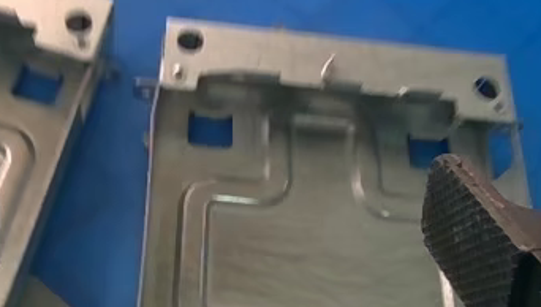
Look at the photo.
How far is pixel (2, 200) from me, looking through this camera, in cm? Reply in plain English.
21.7 cm.
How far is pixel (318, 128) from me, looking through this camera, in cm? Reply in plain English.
25.6 cm.
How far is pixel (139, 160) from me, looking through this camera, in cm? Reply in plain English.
24.8 cm.
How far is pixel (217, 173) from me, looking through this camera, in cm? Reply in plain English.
24.1 cm.
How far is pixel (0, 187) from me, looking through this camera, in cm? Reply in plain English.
21.9 cm.
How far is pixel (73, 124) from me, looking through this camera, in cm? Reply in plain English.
22.6 cm.
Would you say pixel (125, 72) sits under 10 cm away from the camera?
No.
